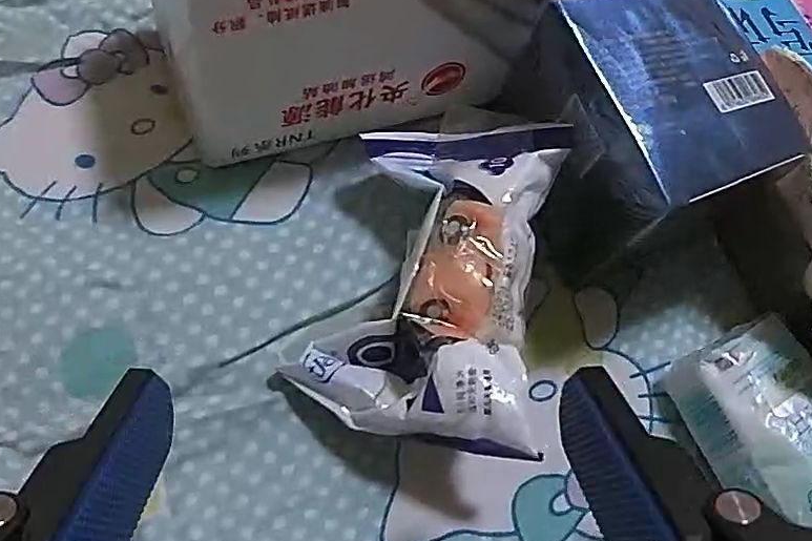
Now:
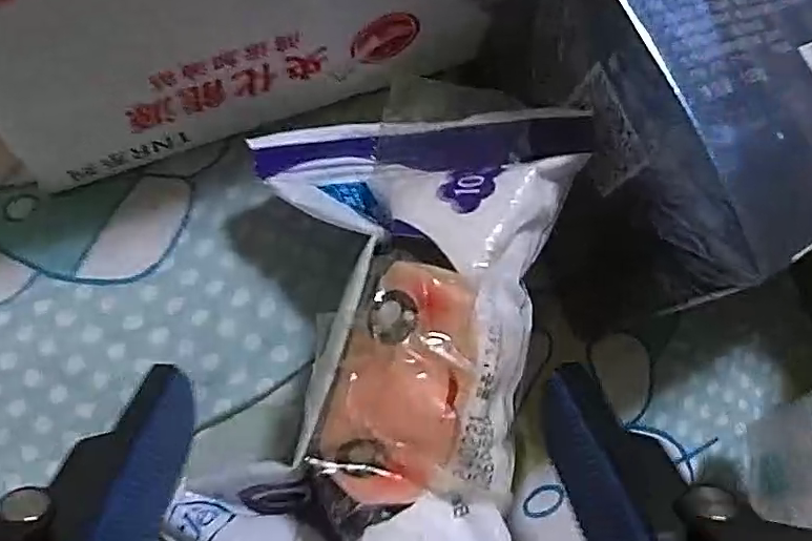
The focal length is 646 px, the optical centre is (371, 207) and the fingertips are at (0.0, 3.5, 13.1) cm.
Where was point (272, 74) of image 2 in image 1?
[373, 96]
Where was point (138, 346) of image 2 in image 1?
[277, 263]
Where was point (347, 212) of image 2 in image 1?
[422, 178]
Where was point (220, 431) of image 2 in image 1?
[331, 319]
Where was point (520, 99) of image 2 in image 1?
[527, 118]
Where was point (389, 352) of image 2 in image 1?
[452, 249]
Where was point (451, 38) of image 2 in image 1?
[485, 80]
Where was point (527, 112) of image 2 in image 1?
[532, 125]
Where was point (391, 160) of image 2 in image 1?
[445, 155]
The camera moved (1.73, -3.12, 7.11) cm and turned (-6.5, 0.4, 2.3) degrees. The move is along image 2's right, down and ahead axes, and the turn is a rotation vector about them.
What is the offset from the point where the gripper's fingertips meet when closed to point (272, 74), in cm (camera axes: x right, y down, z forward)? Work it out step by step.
In image 1: (373, 96)
Lens distortion: small
Without the rotation = (373, 96) rotated by (6.5, -0.4, -2.3) degrees = (362, 19)
Shift in x = 362 - 272 = 90 px
Pixels from centre = 362 - 371 = -9 px
Depth = (focal length * move right - pixels from centre * move ahead) / shift = (646 * 1.73 - (-9) * 7.11) / 90 = (1117.58 - (-63.99)) / 90 = 1181.57 / 90 = 13.1 cm
Right of the camera = (x - centre x) * depth / focal length = (272 - 371) * 13.1 / 646 = -2.0 cm
Down from the camera = (y - centre y) * depth / focal length = (74 - 207) * 13.1 / 646 = -2.7 cm
From the fingertips = (right, down, depth) - fingertips = (-2.0, -2.7, 13.1) - (0.0, 3.5, 13.1) = (-2.0, -6.2, 0.0) cm
Between the fingers? no
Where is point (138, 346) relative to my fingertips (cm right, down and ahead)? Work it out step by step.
In image 1: (277, 263)
Lens distortion: noticeable, but triangulation still works here
Without the rotation = (277, 263) rotated by (6.5, -0.4, -2.3) degrees = (274, 193)
Shift in y = 193 - 346 = -153 px
Pixels from centre = 193 - 207 = -14 px
Depth = (focal length * move down - pixels from centre * move ahead) / shift = (646 * (-3.12) - (-14) * 7.11) / (-153) = (-2015.52 - (-99.54)) / (-153) = -1915.98 / (-153) = 12.5 cm
Right of the camera: about -4.8 cm
Down from the camera: about 2.9 cm
From the fingertips = (right, down, depth) - fingertips = (-4.8, 2.9, 12.5) - (0.0, 3.5, 13.1) = (-4.8, -0.6, -0.6) cm
Between the fingers? maybe
